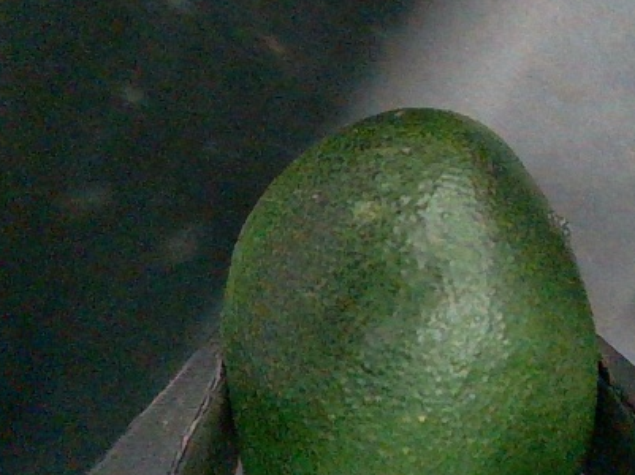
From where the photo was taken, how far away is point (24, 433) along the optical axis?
26.6 cm

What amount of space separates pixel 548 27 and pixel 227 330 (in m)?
0.150

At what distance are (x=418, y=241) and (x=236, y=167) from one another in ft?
0.500

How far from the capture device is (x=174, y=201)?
0.754 feet

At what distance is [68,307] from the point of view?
0.250m

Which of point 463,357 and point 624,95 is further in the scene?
point 624,95

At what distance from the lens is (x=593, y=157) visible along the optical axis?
0.615 feet

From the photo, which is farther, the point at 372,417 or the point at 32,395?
the point at 32,395

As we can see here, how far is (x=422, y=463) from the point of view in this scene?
0.076 metres

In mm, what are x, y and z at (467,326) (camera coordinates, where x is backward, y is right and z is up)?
(-74, 18, -11)

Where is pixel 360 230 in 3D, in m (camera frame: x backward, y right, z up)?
(-0.077, 0.005, 0.001)

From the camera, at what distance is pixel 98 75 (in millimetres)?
231

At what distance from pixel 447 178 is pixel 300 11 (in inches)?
5.71

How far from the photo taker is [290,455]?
81 millimetres

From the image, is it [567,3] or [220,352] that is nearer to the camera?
[220,352]

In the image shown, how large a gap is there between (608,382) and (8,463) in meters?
0.261

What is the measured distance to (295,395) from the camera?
0.260ft

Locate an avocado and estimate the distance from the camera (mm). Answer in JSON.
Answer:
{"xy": [410, 345], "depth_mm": 74}
